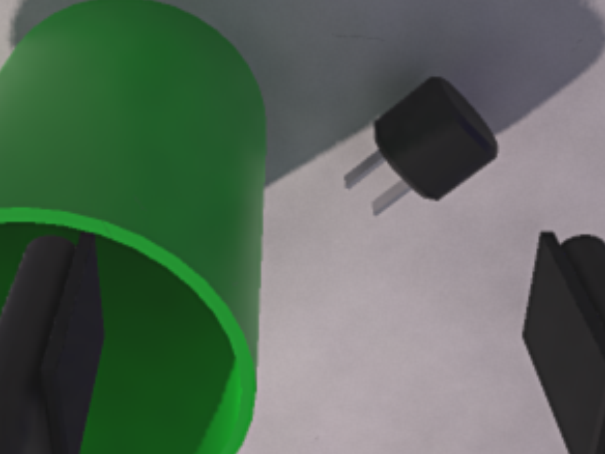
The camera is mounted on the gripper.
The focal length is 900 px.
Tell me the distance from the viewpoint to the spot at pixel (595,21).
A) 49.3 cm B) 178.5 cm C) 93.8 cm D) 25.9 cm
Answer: D) 25.9 cm
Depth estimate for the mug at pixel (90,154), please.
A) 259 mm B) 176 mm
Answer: B) 176 mm
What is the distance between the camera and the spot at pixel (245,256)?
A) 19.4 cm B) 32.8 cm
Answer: A) 19.4 cm
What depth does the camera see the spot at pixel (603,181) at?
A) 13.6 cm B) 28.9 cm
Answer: B) 28.9 cm
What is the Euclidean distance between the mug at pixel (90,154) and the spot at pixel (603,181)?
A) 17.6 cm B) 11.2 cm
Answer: A) 17.6 cm
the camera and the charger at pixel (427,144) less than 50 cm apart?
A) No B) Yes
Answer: B) Yes
